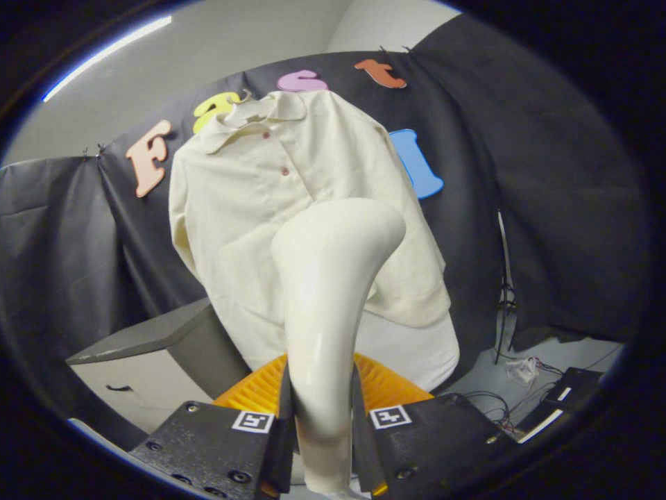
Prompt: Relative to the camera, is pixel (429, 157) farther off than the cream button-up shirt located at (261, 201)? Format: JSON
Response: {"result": true}

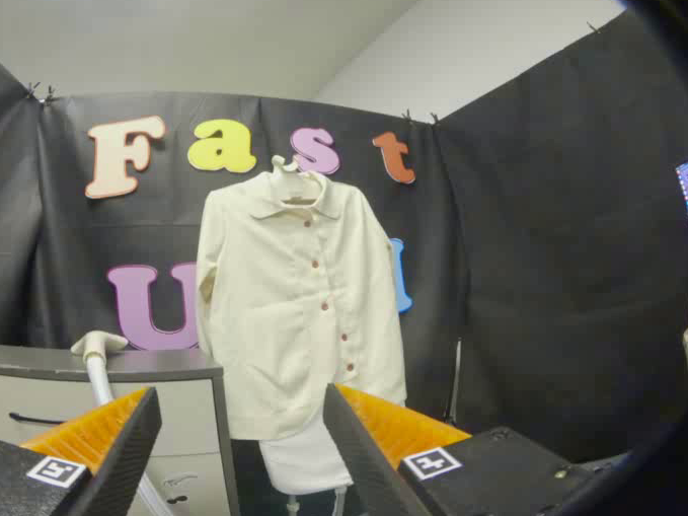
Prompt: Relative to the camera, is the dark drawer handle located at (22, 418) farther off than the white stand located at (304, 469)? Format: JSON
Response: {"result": false}

